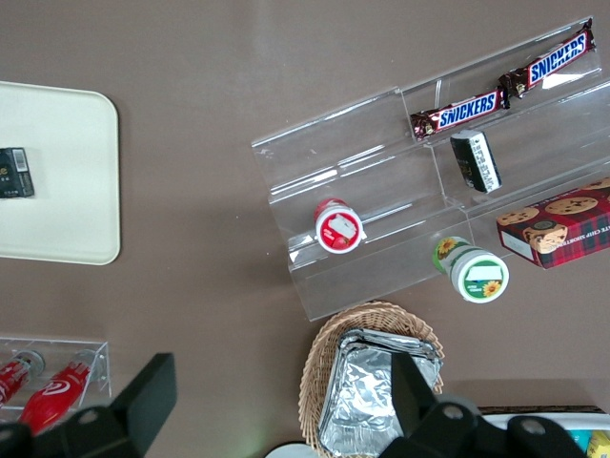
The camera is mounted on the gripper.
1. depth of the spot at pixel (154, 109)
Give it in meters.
0.549
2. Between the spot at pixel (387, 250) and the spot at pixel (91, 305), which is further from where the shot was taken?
spot at pixel (91, 305)
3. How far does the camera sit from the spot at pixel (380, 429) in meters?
0.579
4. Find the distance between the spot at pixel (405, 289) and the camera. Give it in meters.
0.622
